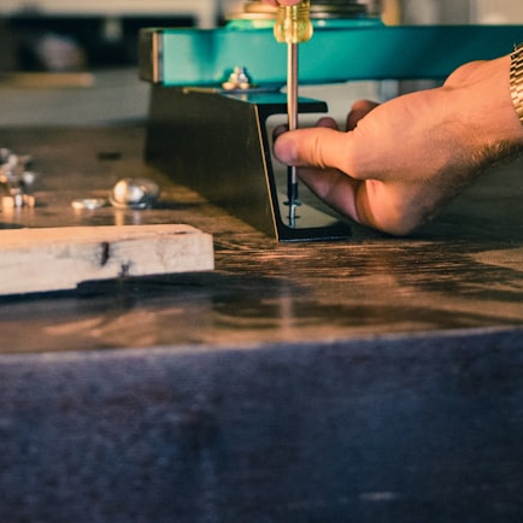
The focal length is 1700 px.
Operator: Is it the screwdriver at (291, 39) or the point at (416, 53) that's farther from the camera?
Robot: point at (416, 53)
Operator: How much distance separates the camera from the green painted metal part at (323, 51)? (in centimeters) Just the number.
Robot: 107.9
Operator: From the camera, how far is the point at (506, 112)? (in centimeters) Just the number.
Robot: 86.7
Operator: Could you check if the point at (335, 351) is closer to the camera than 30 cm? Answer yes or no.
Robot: no
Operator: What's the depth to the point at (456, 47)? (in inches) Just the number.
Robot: 44.1
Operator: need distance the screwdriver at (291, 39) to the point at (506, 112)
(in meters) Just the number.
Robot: 0.144
